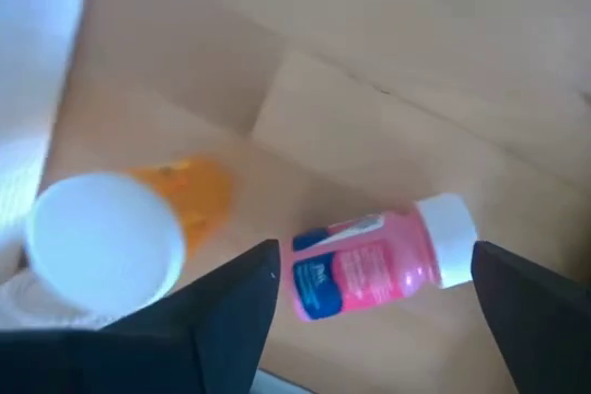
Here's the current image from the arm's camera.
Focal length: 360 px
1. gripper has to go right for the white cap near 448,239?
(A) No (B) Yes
(B) Yes
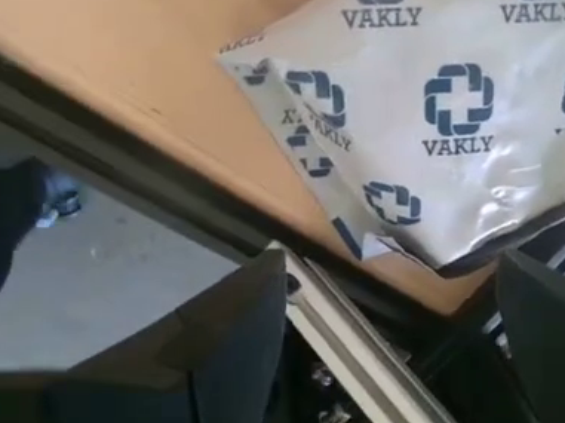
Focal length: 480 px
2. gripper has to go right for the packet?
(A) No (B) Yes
(B) Yes
